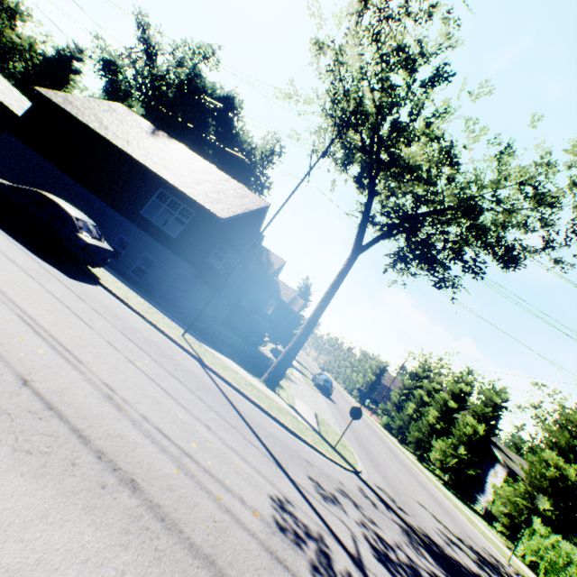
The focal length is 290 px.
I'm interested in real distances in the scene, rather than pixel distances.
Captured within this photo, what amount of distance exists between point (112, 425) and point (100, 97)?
5690cm

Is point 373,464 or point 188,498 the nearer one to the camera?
point 188,498

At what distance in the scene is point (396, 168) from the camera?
18.1 metres

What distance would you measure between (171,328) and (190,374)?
3598 millimetres

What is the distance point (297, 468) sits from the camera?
7.32 metres

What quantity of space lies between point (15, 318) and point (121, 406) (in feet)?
8.03

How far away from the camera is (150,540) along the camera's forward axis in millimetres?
2986

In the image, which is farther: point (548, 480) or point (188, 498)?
point (548, 480)

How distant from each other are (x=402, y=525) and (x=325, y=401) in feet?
50.6

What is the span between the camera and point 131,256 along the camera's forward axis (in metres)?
17.6

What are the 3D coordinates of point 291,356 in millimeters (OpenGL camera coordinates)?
(156, -3369, -14281)

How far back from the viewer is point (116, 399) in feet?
15.8

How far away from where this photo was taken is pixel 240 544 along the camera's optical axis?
3746 millimetres

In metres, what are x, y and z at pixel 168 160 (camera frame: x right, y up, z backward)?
(-8.58, 9.09, -20.56)

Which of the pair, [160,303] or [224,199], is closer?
[160,303]

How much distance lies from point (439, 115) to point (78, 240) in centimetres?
1621

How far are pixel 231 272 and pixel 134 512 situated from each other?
9.25 m

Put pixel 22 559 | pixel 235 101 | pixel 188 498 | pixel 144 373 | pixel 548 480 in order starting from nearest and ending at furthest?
1. pixel 22 559
2. pixel 188 498
3. pixel 144 373
4. pixel 548 480
5. pixel 235 101

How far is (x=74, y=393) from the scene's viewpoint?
14.0ft

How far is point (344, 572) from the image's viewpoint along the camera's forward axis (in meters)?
4.68

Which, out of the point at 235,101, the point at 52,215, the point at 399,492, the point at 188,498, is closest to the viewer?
the point at 188,498

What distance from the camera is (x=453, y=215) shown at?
1372 centimetres

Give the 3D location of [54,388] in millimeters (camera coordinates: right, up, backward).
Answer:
(-3313, -1411, -4086)
